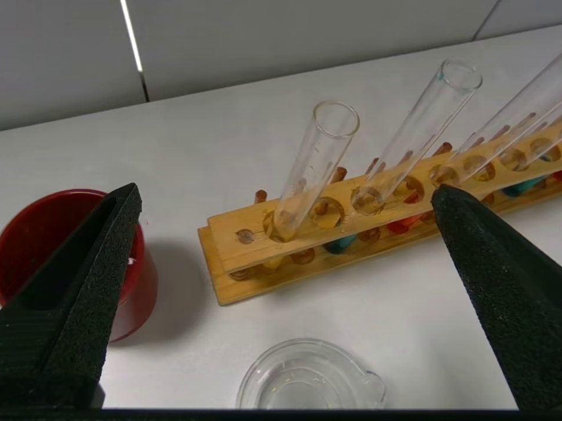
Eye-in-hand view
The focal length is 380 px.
At which pixel can you see a rack, and how far away, in cm? If something is missing from the image, reply 'none'. (260, 246), 22.2 cm
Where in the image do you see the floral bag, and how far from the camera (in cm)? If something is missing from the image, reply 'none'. none
